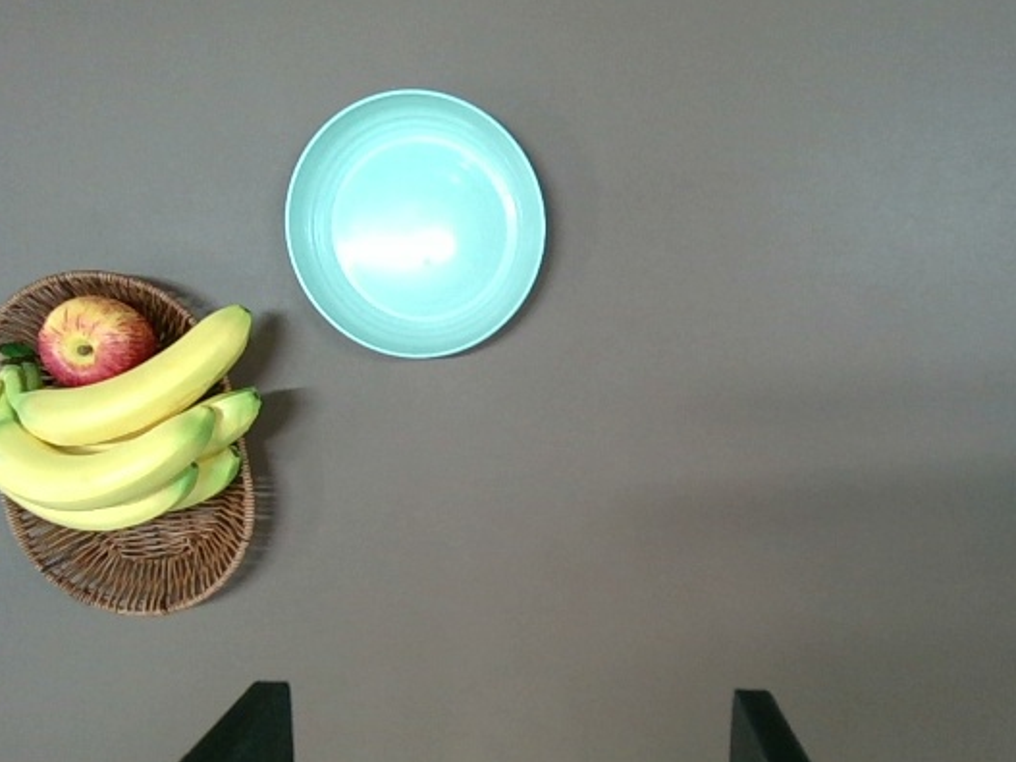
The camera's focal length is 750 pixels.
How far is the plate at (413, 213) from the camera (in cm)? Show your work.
True span ≈ 19.7 cm
Opposite edges: (415, 89), (415, 355)
Span in the image = 355 − 89 = 266 px
Distance from the camera = focal length × true span ÷ span in the image = 750 × 19.7 ÷ 266 = 55.5 cm
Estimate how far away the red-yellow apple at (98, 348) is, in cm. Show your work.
True span ≈ 6.1 cm
Opposite edges: (81, 297), (108, 378)
Span in the image = √((108 − 81)² + (378 − 297)²) = 85 px
Distance from the camera = focal length × true span ÷ span in the image = 750 × 6.1 ÷ 85 = 53.8 cm
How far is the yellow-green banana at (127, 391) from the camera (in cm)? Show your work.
True span ≈ 15.8 cm
Opposite edges: (33, 433), (246, 341)
Span in the image = √((246 − 33)² + (433 − 341)²) = 232 px
Distance from the camera = focal length × true span ÷ span in the image = 750 × 15.8 ÷ 232 = 51.1 cm
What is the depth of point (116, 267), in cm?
59.4
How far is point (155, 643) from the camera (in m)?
0.653
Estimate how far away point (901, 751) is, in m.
0.674
